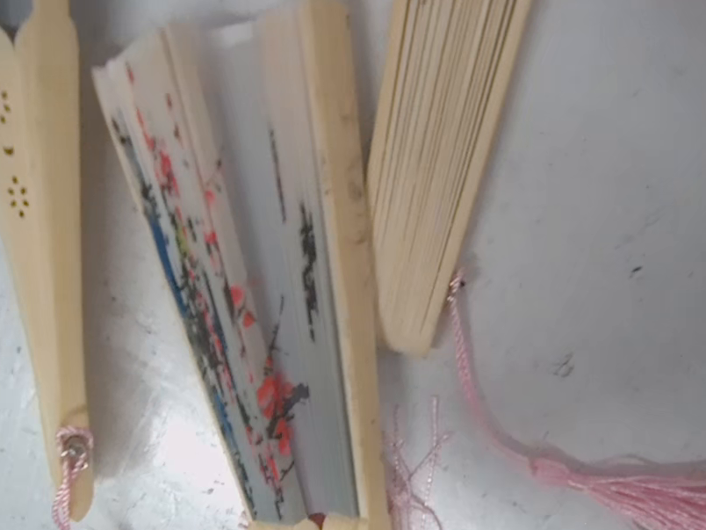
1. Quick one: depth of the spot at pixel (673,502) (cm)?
It's about 14.2 cm away.
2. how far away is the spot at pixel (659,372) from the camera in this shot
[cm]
Roughly 14.3 cm from the viewpoint.
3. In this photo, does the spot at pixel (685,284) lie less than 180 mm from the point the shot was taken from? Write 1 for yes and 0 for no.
1
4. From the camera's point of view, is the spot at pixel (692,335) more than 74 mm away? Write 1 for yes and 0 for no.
1
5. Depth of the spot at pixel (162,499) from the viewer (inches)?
Its depth is about 5.7 in.
